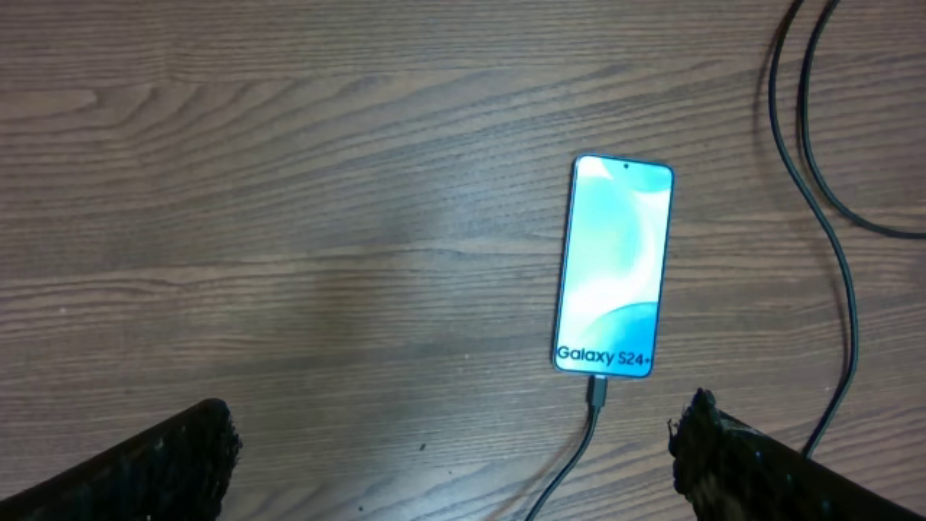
Side to side, the width of the phone at (615,267) is about 7.4 centimetres.
Along its longest axis, the phone at (615,267) measures 15.6 centimetres.
The distance of the lead at (592,414) from the phone at (615,267) is about 10.9 centimetres.
The depth at the phone at (615,267) is 34.1 centimetres.
From where the picture was taken, the lead at (592,414) is about 34.3 centimetres away.
